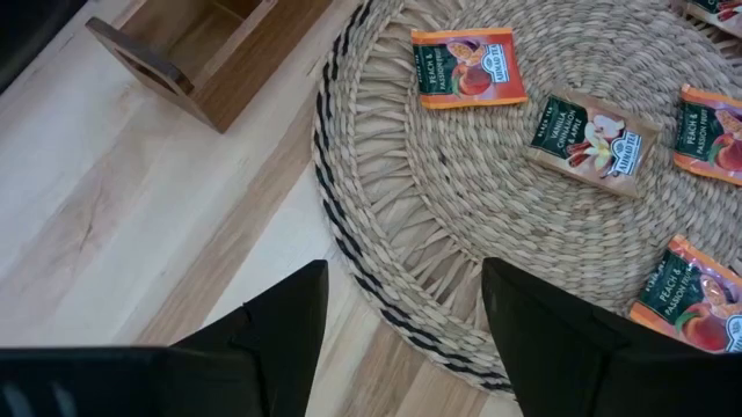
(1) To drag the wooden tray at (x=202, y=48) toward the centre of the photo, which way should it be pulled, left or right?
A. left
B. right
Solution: B.
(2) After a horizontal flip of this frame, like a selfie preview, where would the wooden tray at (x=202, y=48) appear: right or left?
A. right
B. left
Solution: A.
